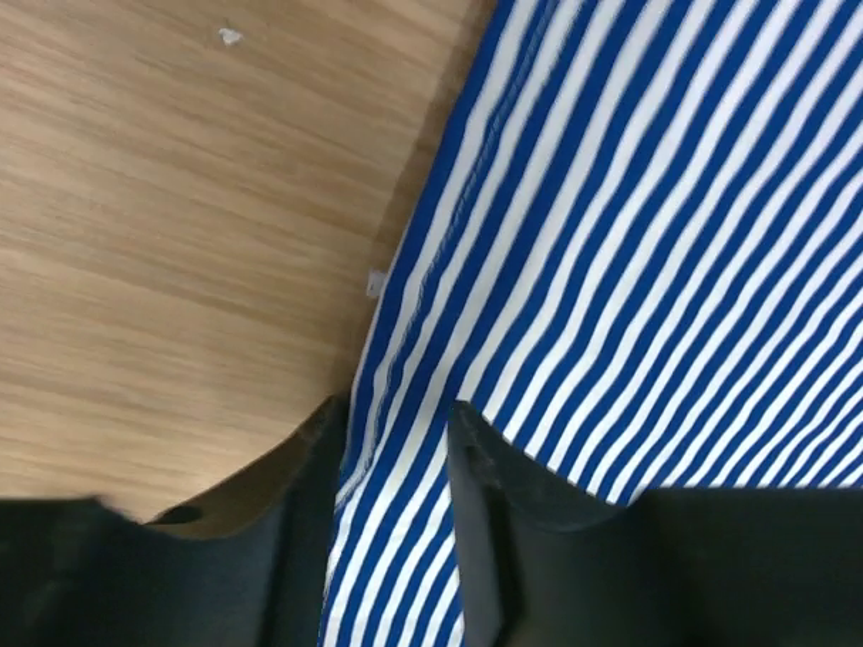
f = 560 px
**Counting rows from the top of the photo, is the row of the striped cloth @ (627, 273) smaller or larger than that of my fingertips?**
smaller

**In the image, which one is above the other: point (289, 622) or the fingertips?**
the fingertips

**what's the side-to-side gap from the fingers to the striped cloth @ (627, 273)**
right: 6 cm

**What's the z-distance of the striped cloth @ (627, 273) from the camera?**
14 cm

